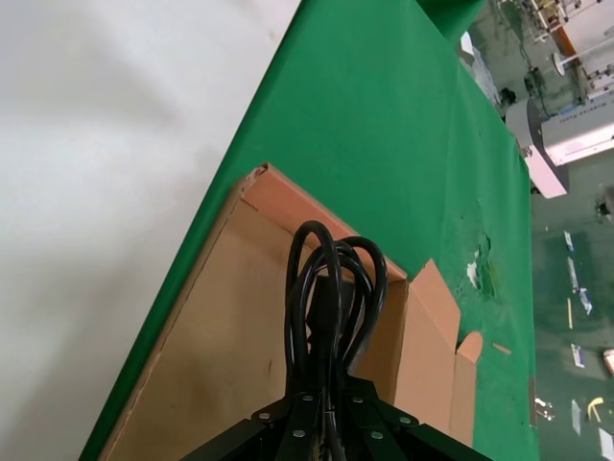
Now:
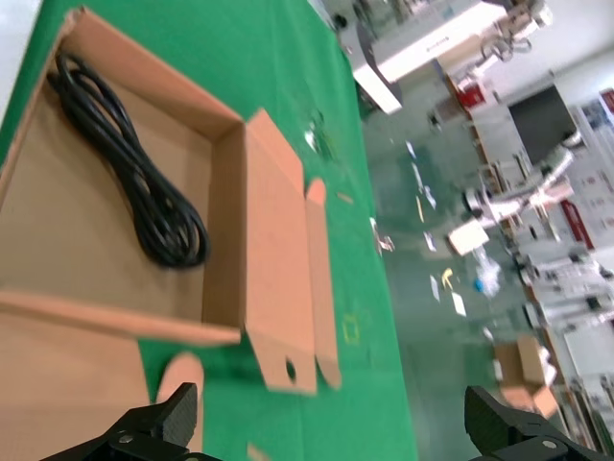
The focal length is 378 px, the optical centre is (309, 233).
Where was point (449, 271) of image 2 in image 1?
[599, 399]
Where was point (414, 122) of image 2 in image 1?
[578, 207]
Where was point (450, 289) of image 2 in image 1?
[597, 422]
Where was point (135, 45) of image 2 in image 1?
[310, 202]
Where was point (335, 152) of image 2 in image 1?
[498, 286]
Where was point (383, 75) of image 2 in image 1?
[550, 158]
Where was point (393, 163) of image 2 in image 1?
[544, 254]
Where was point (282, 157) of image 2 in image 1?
[441, 313]
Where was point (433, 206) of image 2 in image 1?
[587, 310]
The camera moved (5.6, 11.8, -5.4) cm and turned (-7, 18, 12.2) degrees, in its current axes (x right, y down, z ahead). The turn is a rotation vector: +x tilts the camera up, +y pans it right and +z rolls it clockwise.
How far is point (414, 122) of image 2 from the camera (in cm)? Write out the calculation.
In image 1: (578, 207)
Lens distortion: small
Without the rotation = (578, 207) rotated by (7, -18, -12.2) degrees = (418, 129)
Shift in y = 129 - 122 = 7 px, too small to triangulate
Estimated depth ~ 469.4 cm
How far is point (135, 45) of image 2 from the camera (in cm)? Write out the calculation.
In image 1: (310, 202)
Lens distortion: small
Without the rotation = (310, 202) rotated by (7, -18, -12.2) degrees = (174, 166)
Shift in y = 166 - 45 = 121 px
Pixels from centre = 166 - 233 = -67 px
Depth = (focal length * move down - pixels from centre * move ahead) / shift = (378 * 11.8 - (-67) * (-5.4)) / 121 = (4460.4 - 361.8) / 121 = 4098.6 / 121 = 33.9 cm
